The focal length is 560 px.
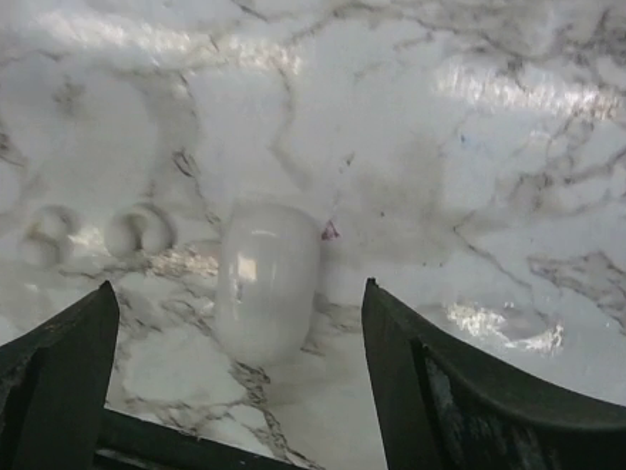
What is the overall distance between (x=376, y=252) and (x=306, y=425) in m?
0.084

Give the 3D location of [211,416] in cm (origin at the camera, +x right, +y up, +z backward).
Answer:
(-4.7, -8.4, -25.4)

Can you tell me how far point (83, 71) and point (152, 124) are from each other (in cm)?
3.9

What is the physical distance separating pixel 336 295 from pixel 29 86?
166 mm

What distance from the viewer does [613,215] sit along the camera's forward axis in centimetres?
22.5

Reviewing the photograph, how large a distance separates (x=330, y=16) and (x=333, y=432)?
17.6cm

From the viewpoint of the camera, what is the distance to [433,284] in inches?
9.27

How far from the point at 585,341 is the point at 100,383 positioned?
190mm

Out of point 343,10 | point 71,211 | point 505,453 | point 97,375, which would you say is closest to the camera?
point 505,453

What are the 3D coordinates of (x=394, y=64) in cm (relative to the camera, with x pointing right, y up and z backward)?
(3.2, 6.7, -22.4)

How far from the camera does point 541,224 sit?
22.8 centimetres

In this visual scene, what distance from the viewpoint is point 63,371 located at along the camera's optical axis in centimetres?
10.5

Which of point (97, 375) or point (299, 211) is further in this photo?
point (299, 211)

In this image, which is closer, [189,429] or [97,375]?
[97,375]

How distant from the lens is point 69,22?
0.233 meters

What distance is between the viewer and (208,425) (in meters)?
0.255

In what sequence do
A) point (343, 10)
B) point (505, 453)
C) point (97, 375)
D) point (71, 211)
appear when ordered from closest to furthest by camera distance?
1. point (505, 453)
2. point (97, 375)
3. point (343, 10)
4. point (71, 211)

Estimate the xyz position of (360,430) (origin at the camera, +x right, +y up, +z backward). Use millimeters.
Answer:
(21, -86, -248)

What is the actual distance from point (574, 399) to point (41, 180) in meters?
0.235

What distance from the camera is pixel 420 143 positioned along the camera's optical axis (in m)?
0.227

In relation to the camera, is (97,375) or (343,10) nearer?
(97,375)

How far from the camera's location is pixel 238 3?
226 mm

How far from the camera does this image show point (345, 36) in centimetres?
22.4
